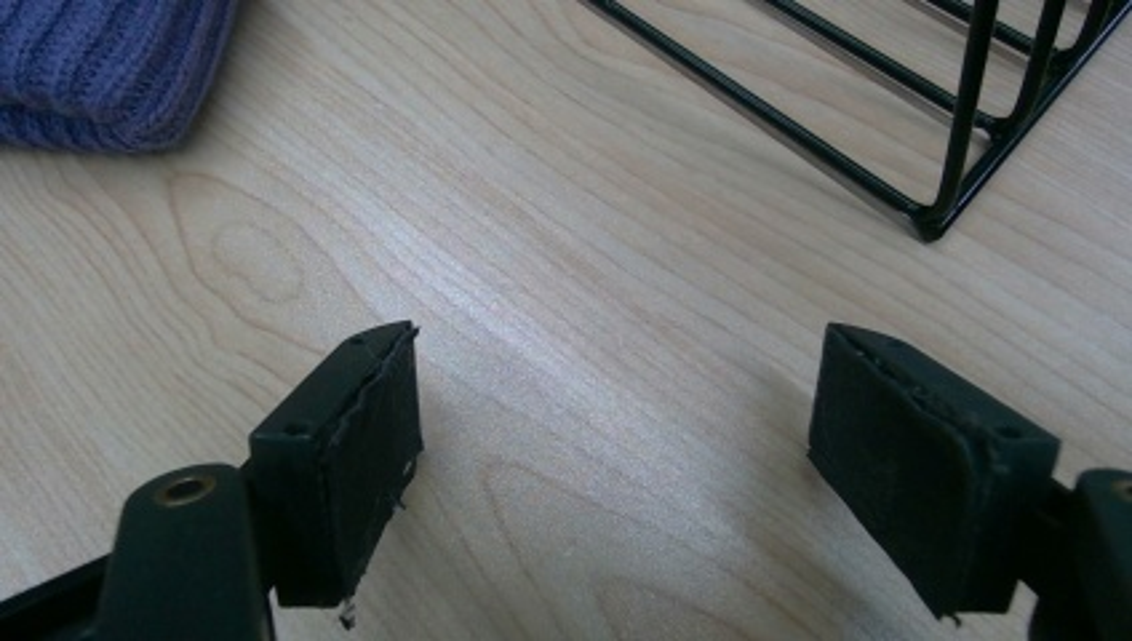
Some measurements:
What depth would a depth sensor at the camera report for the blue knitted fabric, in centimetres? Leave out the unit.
11.5
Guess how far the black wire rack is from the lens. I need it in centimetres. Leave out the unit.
13.6
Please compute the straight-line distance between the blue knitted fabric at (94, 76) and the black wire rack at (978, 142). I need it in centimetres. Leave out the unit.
19.3
